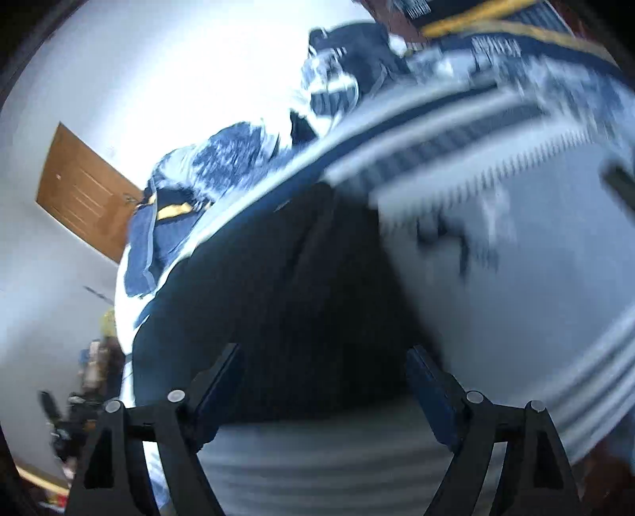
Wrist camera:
Query: Would you say the surface at (158, 174) is behind the striped sheet at (516, 278), depth-wise, from the camera's view? (yes/no)
Result: yes
Query: Would you say the surface at (418, 164) is behind the surface at (470, 237), depth-wise, from the camera's view? (yes/no)
Result: yes
Query: Would you say the surface at (453, 401) is behind the surface at (412, 369), depth-wise, from the camera's view? (yes/no)
Result: no
Query: Would you say the surface at (145, 135) is behind the surface at (471, 337), depth-wise, from the camera's view? (yes/no)
Result: yes
Query: Find the distance between the surface at (412, 369) and the striped sheet at (516, 278). [inches]
Result: 6.5
Query: What's the as-the-crow-flies distance from the surface at (145, 135) to the surface at (471, 337)? [inches]
Result: 86.9
